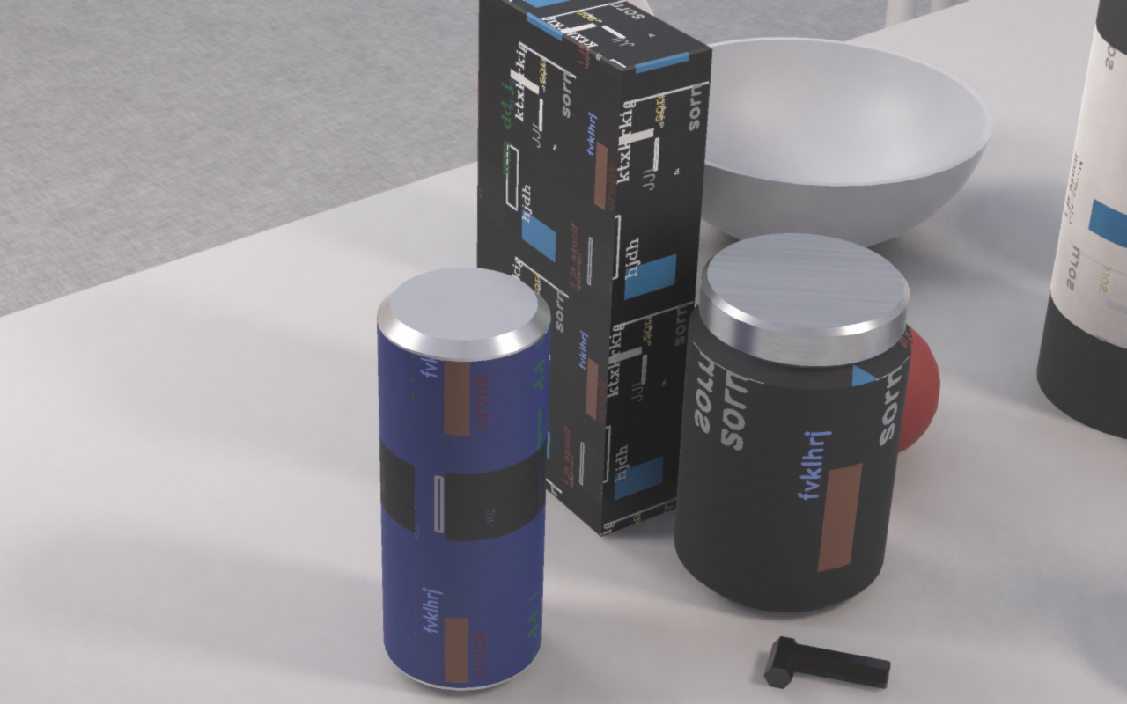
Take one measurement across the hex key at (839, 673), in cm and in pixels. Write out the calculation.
Real size: about 4.0 cm
Edges: (768, 659), (886, 683)
Size in pixels = sqrt((886 - 768)^2 + (683 - 659)^2) = 120 px
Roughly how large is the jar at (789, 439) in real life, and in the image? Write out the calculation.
Real size: about 13.0 cm
Edges: (771, 611), (811, 234)
Size in pixels = sqrt((811 - 771)^2 + (611 - 234)^2) = 379 px
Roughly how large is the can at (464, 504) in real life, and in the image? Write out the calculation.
Real size: about 13.9 cm
Edges: (464, 267), (464, 691)
Size in pixels = 691 - 267 = 424 px
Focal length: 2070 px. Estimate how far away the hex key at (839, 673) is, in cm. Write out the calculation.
Distance from the camera = focal length * real size / size in pixels = 2070 * 4.0 / 120 = 69.0 cm
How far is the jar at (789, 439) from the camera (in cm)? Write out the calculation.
Distance from the camera = focal length * real size / size in pixels = 2070 * 13.0 / 379 = 71.0 cm
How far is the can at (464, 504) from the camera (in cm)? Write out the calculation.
Distance from the camera = focal length * real size / size in pixels = 2070 * 13.9 / 424 = 67.9 cm
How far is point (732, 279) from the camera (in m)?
0.687
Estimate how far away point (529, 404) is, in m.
0.630
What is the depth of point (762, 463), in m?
0.685
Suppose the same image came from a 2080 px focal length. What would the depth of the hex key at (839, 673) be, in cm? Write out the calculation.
Distance from the camera = focal length * real size / size in pixels = 2080 * 4.0 / 120 = 69.3 cm
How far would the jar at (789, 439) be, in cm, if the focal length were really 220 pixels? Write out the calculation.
Distance from the camera = focal length * real size / size in pixels = 220 * 13.0 / 379 = 7.5 cm
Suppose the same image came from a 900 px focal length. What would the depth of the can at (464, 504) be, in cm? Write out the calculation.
Distance from the camera = focal length * real size / size in pixels = 900 * 13.9 / 424 = 29.5 cm
